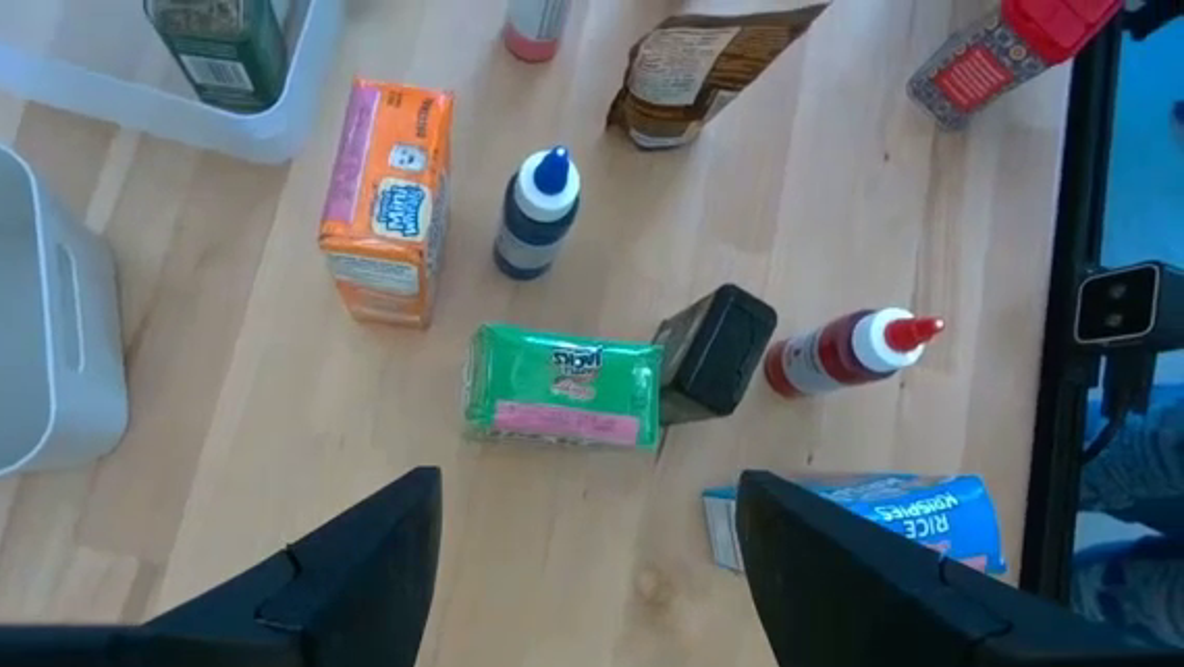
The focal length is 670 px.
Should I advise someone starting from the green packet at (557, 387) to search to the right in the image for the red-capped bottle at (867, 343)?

yes

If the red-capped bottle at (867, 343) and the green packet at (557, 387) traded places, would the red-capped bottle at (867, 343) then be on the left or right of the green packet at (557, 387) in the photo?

left

